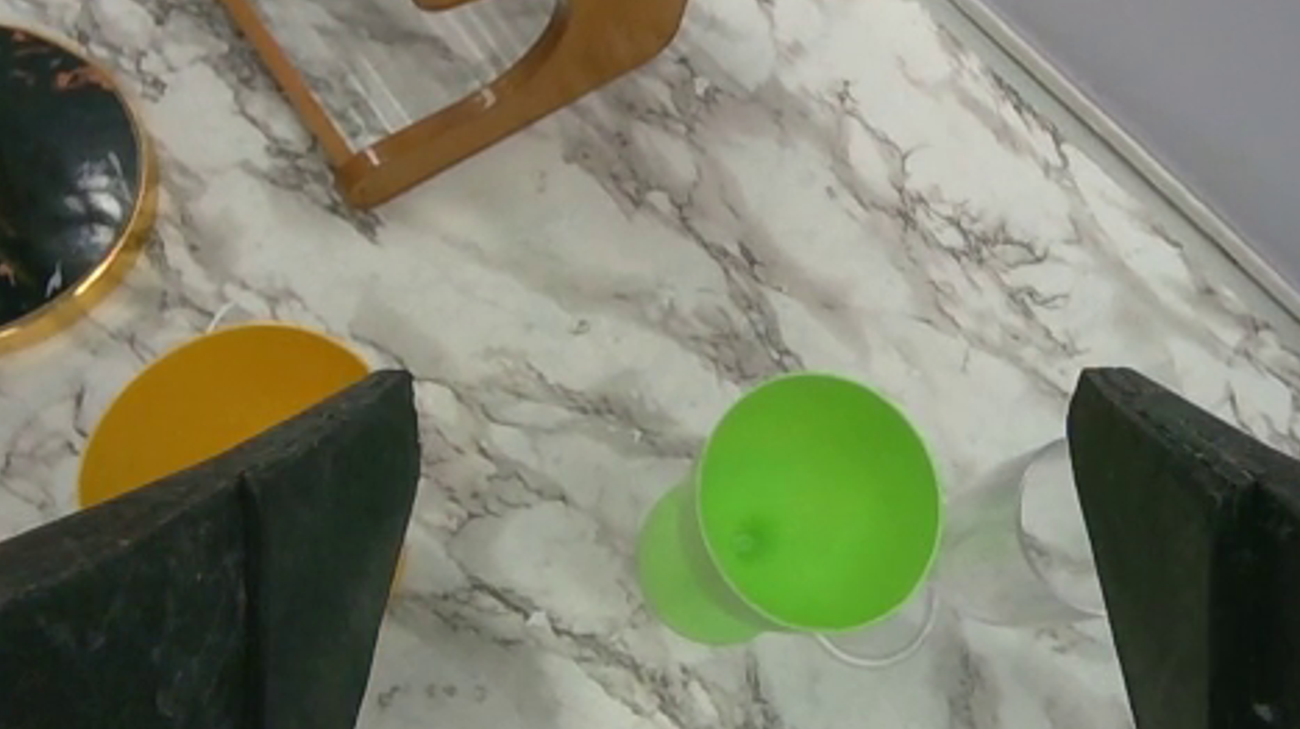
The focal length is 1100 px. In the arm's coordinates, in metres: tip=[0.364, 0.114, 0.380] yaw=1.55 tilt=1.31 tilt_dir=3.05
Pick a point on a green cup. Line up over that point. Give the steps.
Green cup: at (800, 527)
Spot straight below the gripper: (543, 634)
Error right in the image ≈ 0.092 m
Error up in the image ≈ 0.036 m
Image right, in the arm's axes = (cos(yaw), sin(yaw)) = (cos(1.55), sin(1.55)) = (0.021, 1.000)
Image up, in the arm's axes = (-sin(yaw), cos(yaw)) = (-1.000, 0.021)
Move = error right × image right + error up × image up = 0.092 × (0.021, 1.000) + 0.036 × (-1.000, 0.021) = (-0.034, 0.093) m
New position = tip + move = (0.364, 0.114) + (-0.034, 0.093) = (0.330, 0.207) m
Distance to move = √((-0.034)² + 0.093²) = 0.099 m
Lined up to begin with (within 0.02 m)? 0.099 ≥ 0.02, so no
